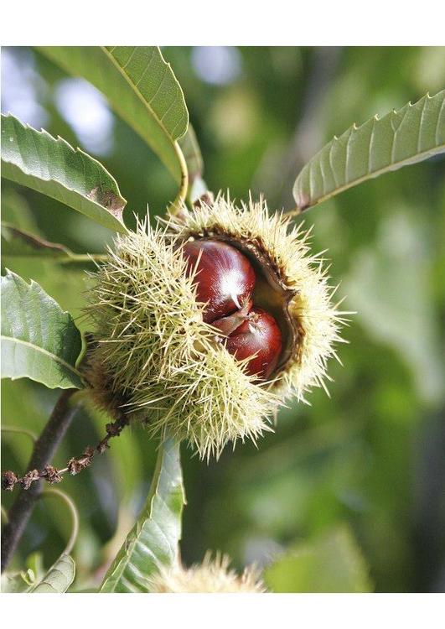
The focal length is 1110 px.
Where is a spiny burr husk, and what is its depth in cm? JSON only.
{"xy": [184, 347], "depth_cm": 30.7}
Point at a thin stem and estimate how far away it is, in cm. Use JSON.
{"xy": [183, 184], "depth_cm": 34.8}
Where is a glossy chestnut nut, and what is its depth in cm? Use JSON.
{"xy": [219, 277], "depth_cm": 32.0}
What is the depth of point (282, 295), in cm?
33.1
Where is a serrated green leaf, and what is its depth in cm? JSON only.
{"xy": [152, 529], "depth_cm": 33.7}
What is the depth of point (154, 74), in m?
0.334
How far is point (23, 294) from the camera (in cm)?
31.1
